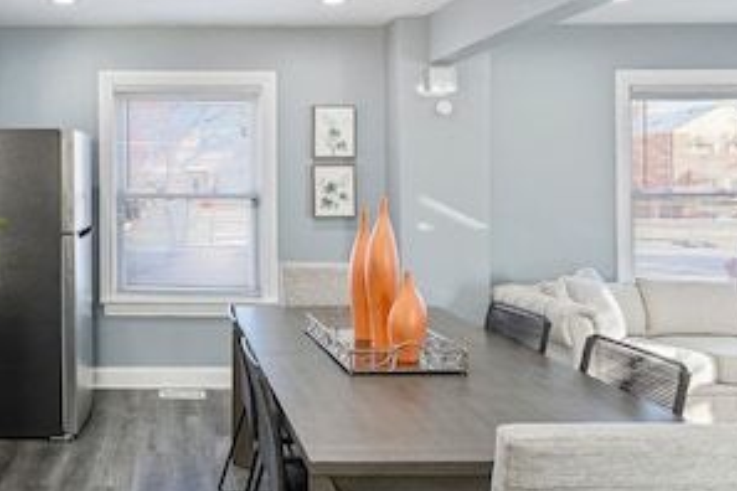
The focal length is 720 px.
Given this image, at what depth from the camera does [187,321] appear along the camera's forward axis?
16.1 feet

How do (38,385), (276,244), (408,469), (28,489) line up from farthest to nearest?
(276,244) > (38,385) > (28,489) > (408,469)

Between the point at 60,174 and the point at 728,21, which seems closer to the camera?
the point at 60,174

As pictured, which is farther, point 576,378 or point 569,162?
point 569,162

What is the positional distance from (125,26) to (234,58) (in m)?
0.78

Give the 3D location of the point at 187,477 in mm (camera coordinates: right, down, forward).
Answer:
(-891, 1112, 3447)

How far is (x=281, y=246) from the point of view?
16.4 ft

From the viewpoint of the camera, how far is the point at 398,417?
1.95m

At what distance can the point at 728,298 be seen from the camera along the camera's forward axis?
5083mm

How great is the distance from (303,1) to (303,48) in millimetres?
742

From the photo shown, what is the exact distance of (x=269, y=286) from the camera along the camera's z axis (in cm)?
499

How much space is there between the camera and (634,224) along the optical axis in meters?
5.52

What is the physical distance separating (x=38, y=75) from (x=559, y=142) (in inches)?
145

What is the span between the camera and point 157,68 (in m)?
4.69

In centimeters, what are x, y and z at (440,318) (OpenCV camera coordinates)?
(30, 33, 347)

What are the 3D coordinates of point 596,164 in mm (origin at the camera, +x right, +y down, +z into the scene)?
(1550, -593, 5435)

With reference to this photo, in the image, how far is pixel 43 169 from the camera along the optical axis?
371 cm

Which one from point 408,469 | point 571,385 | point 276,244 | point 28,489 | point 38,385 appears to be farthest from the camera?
point 276,244

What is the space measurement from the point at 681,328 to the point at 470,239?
1364mm

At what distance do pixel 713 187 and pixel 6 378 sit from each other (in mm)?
4931

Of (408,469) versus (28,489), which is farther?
(28,489)

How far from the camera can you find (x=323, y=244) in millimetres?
5090

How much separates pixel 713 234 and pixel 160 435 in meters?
4.12
